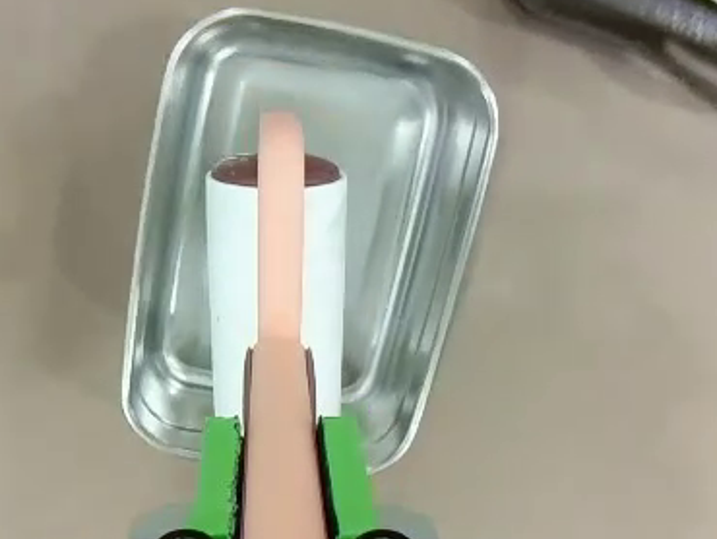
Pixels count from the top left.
Question: Please report the distance between the lens and point (227,220). (in millimeters) Just the number.
Answer: 198

Question: Which is the more distant of point (601,293) and point (469,183)?
Answer: point (601,293)

Question: Say how far point (601,293) is from point (469,183). (in millimeters) Just the number.
Answer: 122

Question: Distance from point (227,220) to point (704,212)? (in millimeters) Just the number.
Answer: 270

Question: Distance of point (80,413) relative to point (392,97)? (in millimeters) Just the number.
Answer: 218

Question: What's the depth of point (80,413) in this frame? (in millimeters) Just the number.
Answer: 334

Question: Compute the depth of point (66,415) in camera coordinates. (in millimeters) Just the number.
Answer: 334

